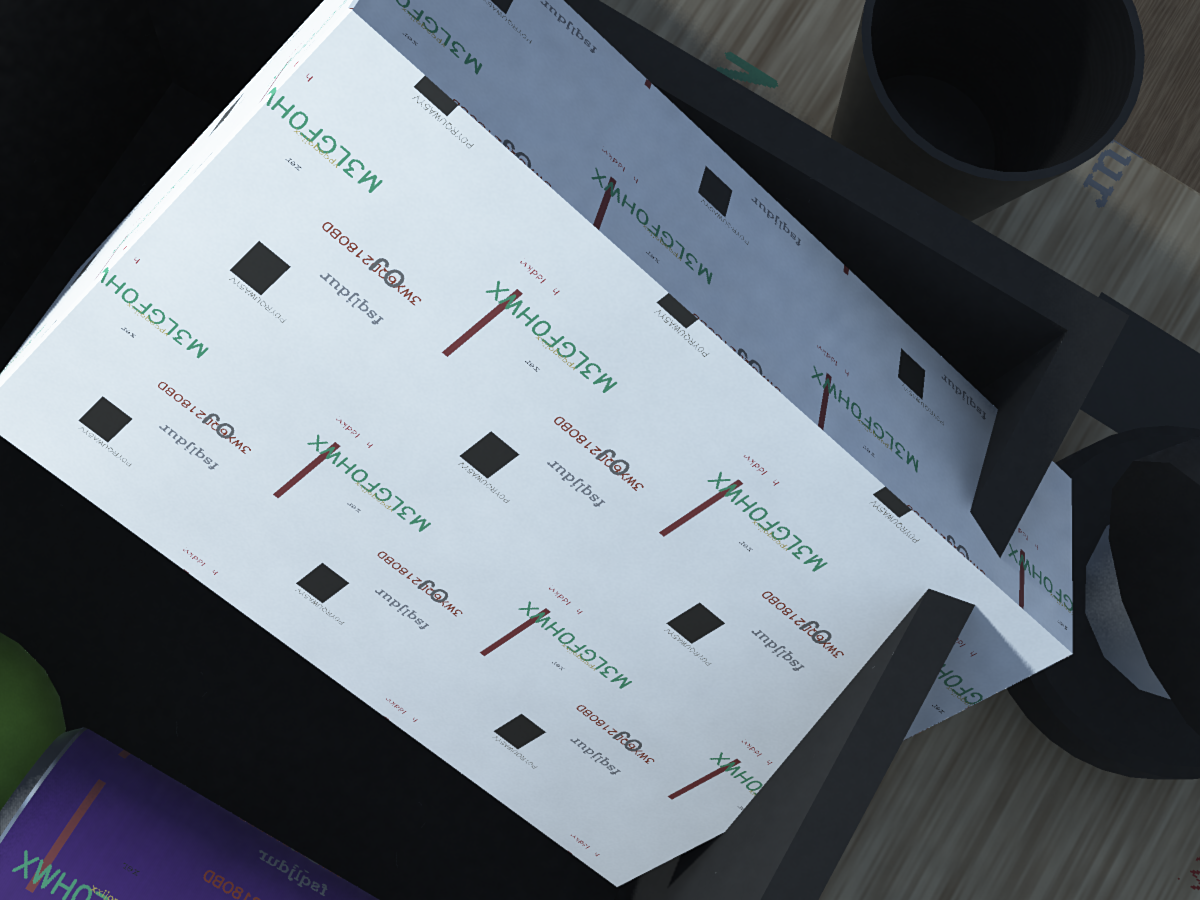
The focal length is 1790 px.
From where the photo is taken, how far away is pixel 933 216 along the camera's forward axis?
1.387 feet

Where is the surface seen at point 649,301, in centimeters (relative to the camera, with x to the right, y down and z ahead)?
(1.0, -3.1, 37.0)

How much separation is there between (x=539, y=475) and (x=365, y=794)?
0.227 metres

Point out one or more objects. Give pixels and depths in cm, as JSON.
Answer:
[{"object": "cup", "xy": [988, 92], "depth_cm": 65.4}]

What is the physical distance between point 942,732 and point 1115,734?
0.196 ft

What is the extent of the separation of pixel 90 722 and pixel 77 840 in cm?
13.1

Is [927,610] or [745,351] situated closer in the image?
[745,351]

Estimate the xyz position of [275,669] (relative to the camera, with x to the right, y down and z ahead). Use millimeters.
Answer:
(-109, 74, 600)

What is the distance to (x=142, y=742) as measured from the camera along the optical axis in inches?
23.28

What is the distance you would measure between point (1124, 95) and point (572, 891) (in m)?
0.315

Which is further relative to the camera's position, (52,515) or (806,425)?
(52,515)

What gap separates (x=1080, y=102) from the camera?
600mm

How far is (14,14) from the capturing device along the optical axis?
48.7 centimetres

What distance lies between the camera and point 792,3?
668 mm

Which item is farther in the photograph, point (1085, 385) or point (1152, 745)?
point (1152, 745)

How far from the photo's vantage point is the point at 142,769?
494mm

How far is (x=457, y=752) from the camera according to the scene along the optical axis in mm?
476

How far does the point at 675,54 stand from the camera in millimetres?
423
